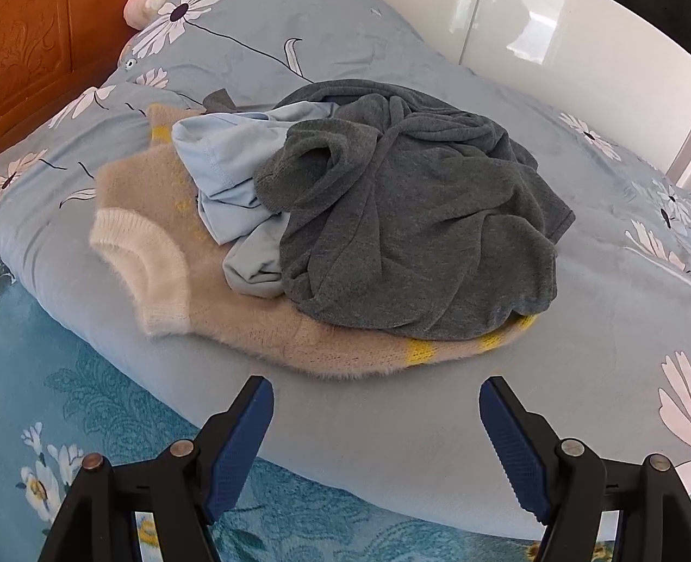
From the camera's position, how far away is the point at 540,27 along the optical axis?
2.626 feet

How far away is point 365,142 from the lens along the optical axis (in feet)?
0.734

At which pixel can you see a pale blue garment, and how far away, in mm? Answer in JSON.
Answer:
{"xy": [235, 164], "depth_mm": 251}

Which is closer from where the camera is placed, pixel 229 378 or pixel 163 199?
pixel 229 378

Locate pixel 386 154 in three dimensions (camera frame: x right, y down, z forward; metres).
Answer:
(0.033, -0.107, 0.266)

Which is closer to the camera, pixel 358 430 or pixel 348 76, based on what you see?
pixel 358 430

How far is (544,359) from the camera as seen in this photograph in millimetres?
220

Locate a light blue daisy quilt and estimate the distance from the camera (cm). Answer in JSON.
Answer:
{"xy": [648, 311], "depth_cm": 25.5}

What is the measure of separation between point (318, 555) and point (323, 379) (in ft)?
0.403

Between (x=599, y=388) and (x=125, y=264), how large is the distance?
40.5 centimetres

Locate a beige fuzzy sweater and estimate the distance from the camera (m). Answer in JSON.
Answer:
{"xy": [169, 267], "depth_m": 0.232}

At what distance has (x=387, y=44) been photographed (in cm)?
64.9

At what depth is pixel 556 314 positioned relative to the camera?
248 mm

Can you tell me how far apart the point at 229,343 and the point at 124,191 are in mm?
189

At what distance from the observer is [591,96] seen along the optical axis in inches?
34.50

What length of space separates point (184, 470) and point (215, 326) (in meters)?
0.138

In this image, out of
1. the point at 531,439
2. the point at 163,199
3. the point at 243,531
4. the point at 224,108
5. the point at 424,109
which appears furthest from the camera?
the point at 224,108

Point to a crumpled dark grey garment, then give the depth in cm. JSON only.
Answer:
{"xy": [419, 224], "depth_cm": 24.2}

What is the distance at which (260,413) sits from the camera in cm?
10.0

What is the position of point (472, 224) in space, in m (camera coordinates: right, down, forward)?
(0.096, -0.044, 0.241)

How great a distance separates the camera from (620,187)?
0.492 m
